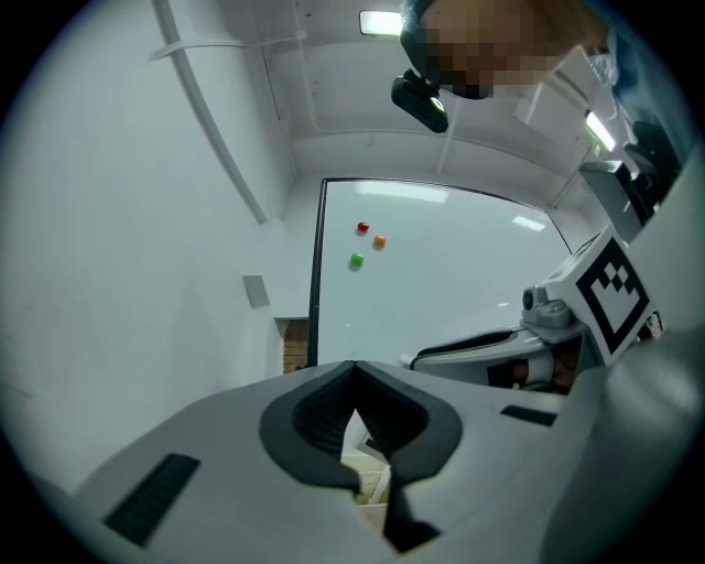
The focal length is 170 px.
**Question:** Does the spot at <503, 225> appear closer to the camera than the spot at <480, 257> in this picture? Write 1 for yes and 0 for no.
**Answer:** 0

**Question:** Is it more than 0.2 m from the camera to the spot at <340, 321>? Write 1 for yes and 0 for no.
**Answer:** 1

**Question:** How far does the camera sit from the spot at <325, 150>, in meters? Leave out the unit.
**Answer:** 1.455

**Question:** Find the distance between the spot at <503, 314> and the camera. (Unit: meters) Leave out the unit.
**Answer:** 0.315

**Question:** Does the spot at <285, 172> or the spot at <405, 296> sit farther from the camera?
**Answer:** spot at <285, 172>

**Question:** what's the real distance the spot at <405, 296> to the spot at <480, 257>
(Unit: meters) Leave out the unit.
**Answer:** 0.261

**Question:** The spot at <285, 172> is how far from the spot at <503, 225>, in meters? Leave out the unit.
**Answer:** 1.762

